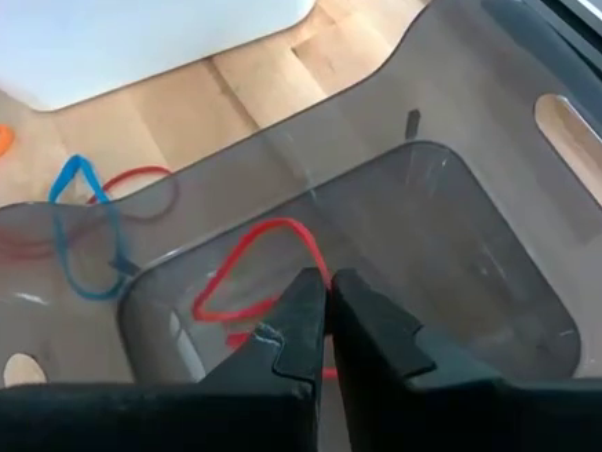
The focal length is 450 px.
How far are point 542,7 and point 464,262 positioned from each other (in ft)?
0.421

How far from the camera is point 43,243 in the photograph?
0.494 feet

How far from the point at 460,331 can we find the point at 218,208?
4.74 inches

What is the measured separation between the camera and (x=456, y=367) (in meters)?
0.063

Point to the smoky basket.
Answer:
(500, 232)

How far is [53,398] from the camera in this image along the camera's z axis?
0.034m

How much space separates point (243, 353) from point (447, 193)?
0.521 feet

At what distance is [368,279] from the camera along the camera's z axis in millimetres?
195

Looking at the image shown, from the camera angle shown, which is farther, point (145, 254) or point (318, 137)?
point (145, 254)

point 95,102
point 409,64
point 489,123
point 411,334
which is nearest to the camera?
point 411,334

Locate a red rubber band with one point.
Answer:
(252,268)

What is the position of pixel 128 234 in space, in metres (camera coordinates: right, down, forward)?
(-0.084, 0.004, 0.217)

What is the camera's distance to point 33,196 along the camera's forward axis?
231mm

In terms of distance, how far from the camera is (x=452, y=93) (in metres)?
0.187

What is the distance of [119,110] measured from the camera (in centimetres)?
24.1

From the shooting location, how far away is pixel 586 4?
207 millimetres

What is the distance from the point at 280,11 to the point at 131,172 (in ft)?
0.373

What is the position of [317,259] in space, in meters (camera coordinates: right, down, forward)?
(0.007, 0.015, 0.199)

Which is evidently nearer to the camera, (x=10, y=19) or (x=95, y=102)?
(x=10, y=19)
